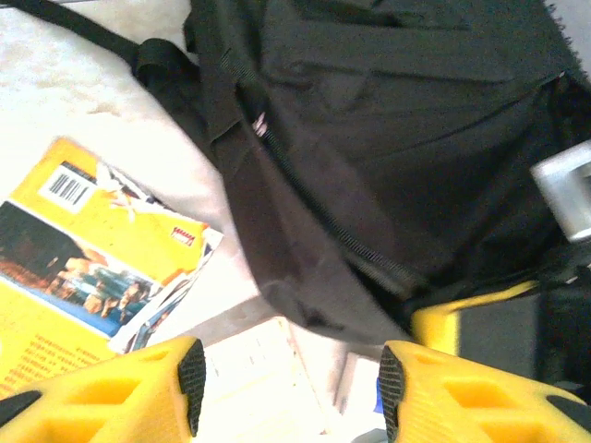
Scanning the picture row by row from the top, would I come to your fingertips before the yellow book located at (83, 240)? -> No.
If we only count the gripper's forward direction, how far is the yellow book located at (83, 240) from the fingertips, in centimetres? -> 18.6cm.
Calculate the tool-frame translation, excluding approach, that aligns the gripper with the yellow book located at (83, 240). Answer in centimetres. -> Left by 16.9cm / down by 6.7cm.
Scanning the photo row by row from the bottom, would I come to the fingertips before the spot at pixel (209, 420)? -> No.
